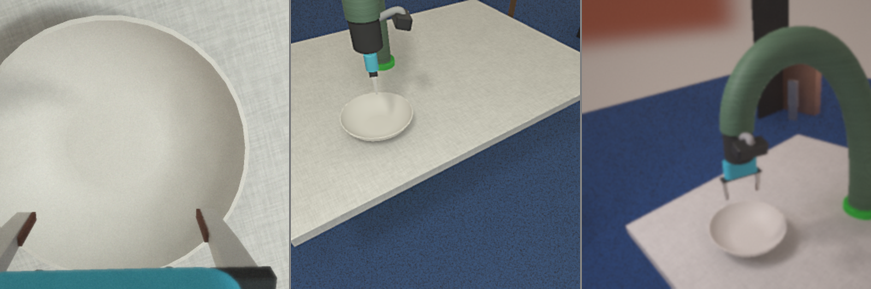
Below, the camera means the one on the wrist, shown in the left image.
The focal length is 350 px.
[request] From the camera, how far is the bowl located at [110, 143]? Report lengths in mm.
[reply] About 275 millimeters.
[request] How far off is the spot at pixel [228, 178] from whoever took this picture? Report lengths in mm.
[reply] I'd say 255 millimeters.
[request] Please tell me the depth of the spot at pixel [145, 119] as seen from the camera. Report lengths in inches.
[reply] It's 10.6 inches away.
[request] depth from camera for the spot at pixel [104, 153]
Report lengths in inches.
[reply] That's 10.9 inches.
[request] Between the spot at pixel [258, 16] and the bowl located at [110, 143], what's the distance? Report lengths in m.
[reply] My estimate is 0.148 meters.
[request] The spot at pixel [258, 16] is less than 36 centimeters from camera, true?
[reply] yes
